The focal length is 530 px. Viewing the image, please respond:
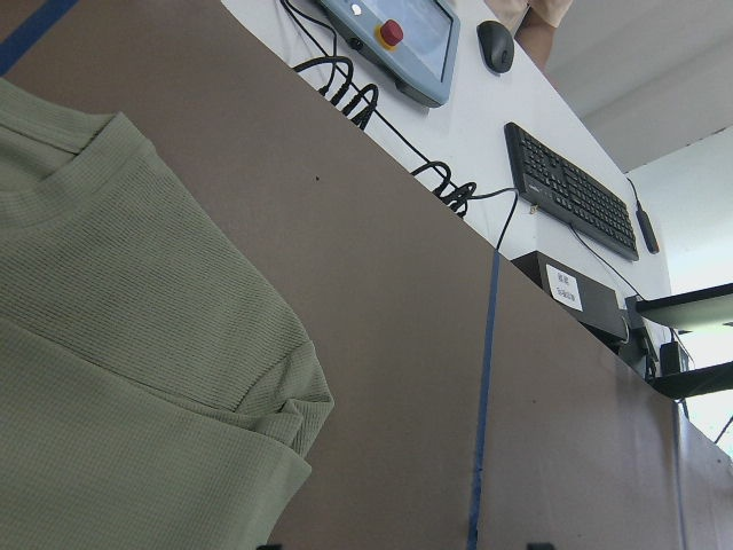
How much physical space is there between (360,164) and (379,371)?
0.562 feet

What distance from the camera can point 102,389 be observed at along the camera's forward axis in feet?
0.817

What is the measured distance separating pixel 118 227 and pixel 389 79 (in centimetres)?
50.4

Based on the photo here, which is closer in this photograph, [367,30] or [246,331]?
[246,331]

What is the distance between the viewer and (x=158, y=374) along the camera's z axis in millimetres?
269

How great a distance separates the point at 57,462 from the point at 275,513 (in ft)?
0.353

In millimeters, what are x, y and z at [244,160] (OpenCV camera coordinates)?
(-82, -78, 354)

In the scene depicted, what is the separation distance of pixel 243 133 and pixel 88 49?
10.0 centimetres

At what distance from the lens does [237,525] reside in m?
0.265

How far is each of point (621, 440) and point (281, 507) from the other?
0.474 meters

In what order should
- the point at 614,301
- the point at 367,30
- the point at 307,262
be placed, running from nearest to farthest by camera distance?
the point at 307,262 < the point at 367,30 < the point at 614,301

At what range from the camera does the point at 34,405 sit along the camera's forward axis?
22.8 cm

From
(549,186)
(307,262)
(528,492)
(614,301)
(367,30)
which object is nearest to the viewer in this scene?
(307,262)

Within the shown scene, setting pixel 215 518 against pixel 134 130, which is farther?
pixel 134 130

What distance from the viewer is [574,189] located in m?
0.976

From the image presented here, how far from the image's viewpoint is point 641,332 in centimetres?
89.1

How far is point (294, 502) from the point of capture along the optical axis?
0.992 feet

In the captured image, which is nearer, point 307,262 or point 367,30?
point 307,262

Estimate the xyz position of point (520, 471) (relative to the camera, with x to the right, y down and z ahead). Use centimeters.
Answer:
(13.1, 16.5, 45.6)

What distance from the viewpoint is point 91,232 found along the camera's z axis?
0.878 ft

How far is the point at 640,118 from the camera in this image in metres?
2.035

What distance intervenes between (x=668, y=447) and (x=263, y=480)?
2.043 feet

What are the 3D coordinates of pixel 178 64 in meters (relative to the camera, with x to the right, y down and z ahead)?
(-0.121, -0.137, 0.342)
